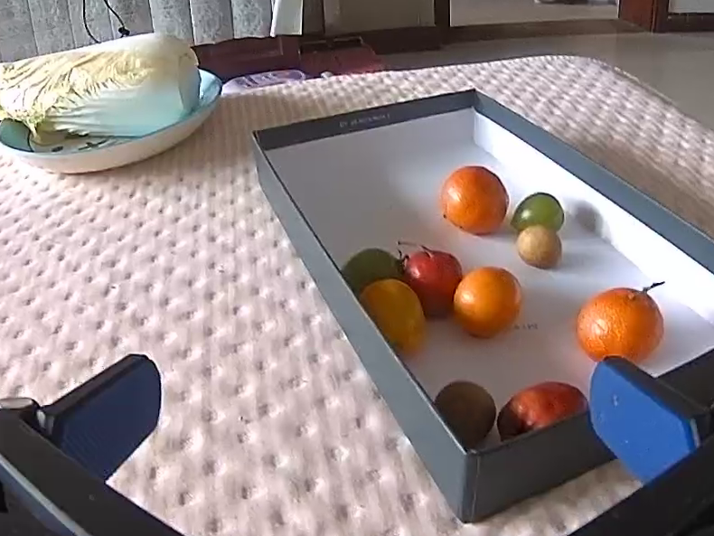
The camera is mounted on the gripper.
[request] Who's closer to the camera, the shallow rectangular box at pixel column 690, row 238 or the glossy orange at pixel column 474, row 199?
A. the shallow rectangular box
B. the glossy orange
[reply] A
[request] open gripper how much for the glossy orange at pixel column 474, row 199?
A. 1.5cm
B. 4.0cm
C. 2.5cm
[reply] B
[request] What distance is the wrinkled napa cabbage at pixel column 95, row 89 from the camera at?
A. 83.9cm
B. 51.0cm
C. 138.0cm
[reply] B
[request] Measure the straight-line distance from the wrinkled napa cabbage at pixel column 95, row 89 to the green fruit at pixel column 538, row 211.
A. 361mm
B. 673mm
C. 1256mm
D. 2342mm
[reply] A
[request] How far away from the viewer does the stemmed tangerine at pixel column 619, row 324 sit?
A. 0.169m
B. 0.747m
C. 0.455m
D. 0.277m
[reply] D
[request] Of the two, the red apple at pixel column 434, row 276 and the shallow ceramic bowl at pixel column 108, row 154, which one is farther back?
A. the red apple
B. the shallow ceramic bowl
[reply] B
